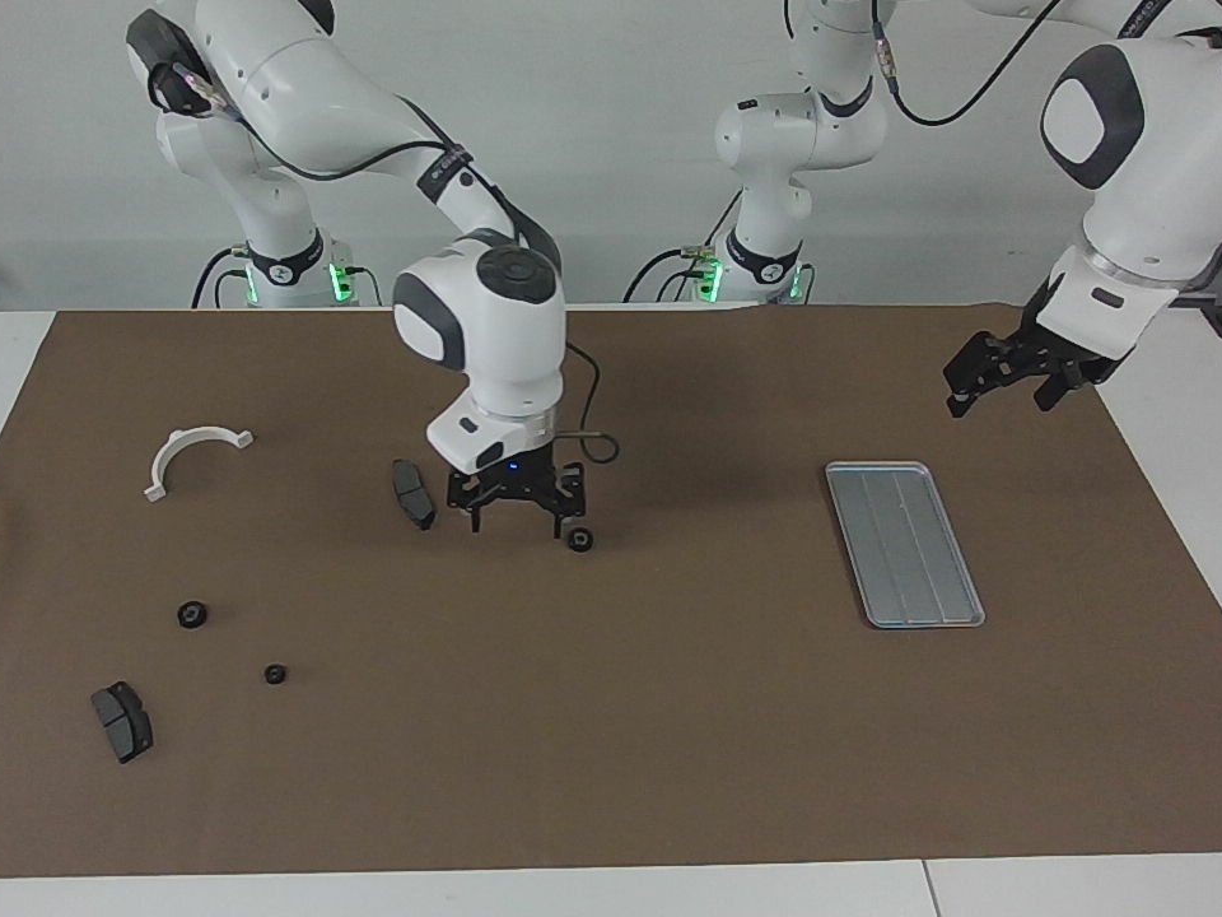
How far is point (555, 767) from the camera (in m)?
0.835
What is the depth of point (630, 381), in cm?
116.4
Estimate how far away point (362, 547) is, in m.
0.989
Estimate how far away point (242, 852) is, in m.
0.780
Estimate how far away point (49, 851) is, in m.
0.778
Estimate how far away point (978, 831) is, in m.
0.806
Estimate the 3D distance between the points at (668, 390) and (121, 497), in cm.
76.4
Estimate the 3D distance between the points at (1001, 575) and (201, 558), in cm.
100.0
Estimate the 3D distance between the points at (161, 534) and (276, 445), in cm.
18.6
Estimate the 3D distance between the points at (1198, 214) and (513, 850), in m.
0.773
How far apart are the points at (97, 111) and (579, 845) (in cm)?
166.4
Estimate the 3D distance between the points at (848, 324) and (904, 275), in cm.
101.2
